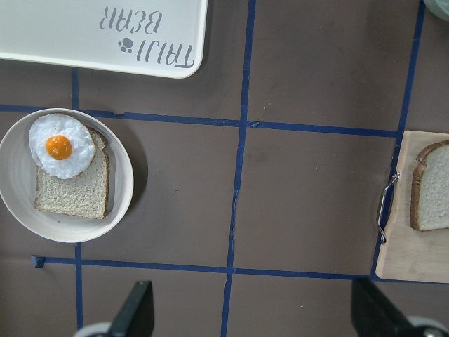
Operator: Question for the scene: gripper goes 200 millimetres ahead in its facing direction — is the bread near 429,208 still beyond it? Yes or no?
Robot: yes
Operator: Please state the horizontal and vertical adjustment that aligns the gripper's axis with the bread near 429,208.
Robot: In the gripper's frame, pointing the fingers straight at the bread near 429,208 calls for a shift of 0.29 metres to the right and 0.04 metres down.
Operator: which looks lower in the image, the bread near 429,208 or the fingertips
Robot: The fingertips are lower in the image.
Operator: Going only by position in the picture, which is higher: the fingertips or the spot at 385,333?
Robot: The fingertips are higher in the picture.
